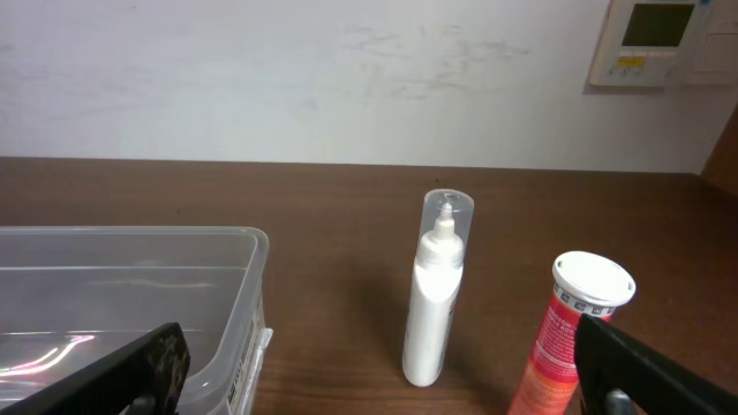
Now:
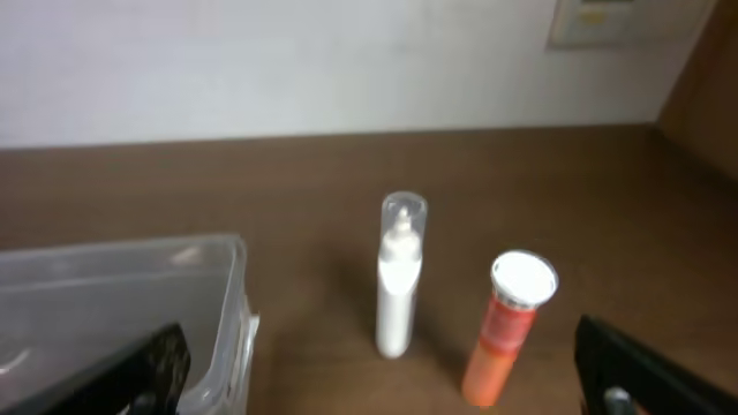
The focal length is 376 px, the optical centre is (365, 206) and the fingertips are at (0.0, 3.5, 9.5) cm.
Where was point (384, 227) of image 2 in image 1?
[422, 228]
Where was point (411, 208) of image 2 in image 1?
[456, 203]
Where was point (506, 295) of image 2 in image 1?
[574, 295]
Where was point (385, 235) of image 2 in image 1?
[424, 236]
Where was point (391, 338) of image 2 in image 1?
[423, 359]
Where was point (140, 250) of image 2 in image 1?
[150, 235]
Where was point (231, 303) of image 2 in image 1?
[245, 298]
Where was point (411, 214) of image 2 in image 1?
[456, 210]
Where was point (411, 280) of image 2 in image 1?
[450, 289]
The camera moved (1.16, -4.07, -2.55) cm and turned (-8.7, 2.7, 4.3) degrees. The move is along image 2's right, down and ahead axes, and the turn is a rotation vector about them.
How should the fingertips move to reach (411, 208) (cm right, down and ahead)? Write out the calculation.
Match in image 1: (456, 203)
Lens distortion: small
With the camera's turn undone = (456, 203) rotated by (8.7, -2.7, -4.3) degrees = (436, 140)
Disparity in y = 140 - 208 = -68 px
Pixels from centre = 140 - 206 = -66 px
Depth = (focal length * move down - pixels from centre * move ahead) / disparity = (376 * (-4.07) - (-66) * (-2.55)) / (-68) = (-1530.32 - 168.3) / (-68) = -1698.62 / (-68) = 25.0 cm
Right of the camera = (x - centre x) * depth / focal length = (411 - 365) * 25.0 / 376 = 3.1 cm
Down from the camera = (y - centre y) * depth / focal length = (208 - 206) * 25.0 / 376 = 0.1 cm
Offset = (right, down, depth) - fingertips = (3.1, 0.1, 25.0) - (0.0, 3.5, 9.5) = (3.1, -3.4, 15.5) cm
Between the fingers? no
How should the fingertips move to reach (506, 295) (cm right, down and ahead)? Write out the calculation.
Match in image 1: (574, 295)
Lens distortion: small
With the camera's turn undone = (574, 295) rotated by (8.7, -2.7, -4.3) degrees = (551, 221)
Disparity in y = 221 - 295 = -74 px
Pixels from centre = 221 - 206 = 15 px
Depth = (focal length * move down - pixels from centre * move ahead) / disparity = (376 * (-4.07) - 15 * (-2.55)) / (-74) = (-1530.32 - (-38.25)) / (-74) = -1492.07 / (-74) = 20.2 cm
Right of the camera = (x - centre x) * depth / focal length = (506 - 365) * 20.2 / 376 = 7.6 cm
Down from the camera = (y - centre y) * depth / focal length = (295 - 206) * 20.2 / 376 = 4.8 cm
Offset = (right, down, depth) - fingertips = (7.6, 4.8, 20.2) - (0.0, 3.5, 9.5) = (7.6, 1.3, 10.7) cm
Between the fingers? no
